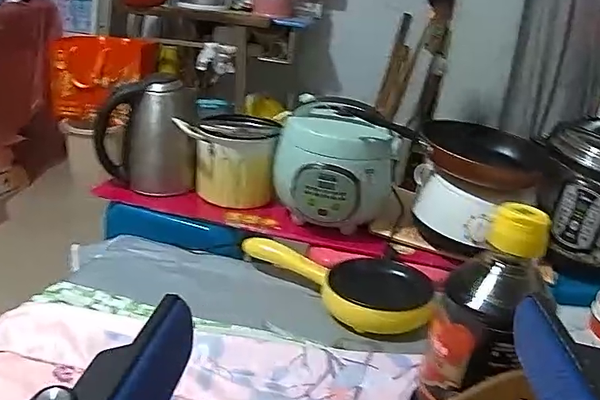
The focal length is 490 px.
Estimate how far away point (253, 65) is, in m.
2.064
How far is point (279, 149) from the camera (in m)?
0.873
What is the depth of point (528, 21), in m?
2.043
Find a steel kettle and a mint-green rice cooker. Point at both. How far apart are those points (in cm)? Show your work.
Steel kettle: pixel (156, 163), depth ≈ 87.9 cm
Mint-green rice cooker: pixel (333, 163), depth ≈ 80.8 cm
Difference in the image plane ≈ 34.3 cm
Depth difference = 87.9 − 80.8 = 7.1 cm
Total distance = √(difference in the image plane² + depth difference²) = √(34.3² + 7.1²) = 35.0 cm
